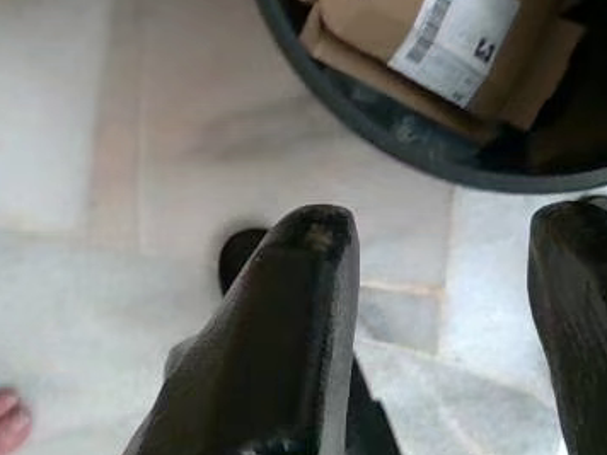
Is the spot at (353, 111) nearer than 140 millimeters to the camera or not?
No

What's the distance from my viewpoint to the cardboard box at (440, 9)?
Approximately 459 millimeters.

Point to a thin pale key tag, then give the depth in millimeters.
This photo doesn't show any thin pale key tag.

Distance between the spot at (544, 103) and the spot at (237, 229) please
It comes to 285 millimeters.

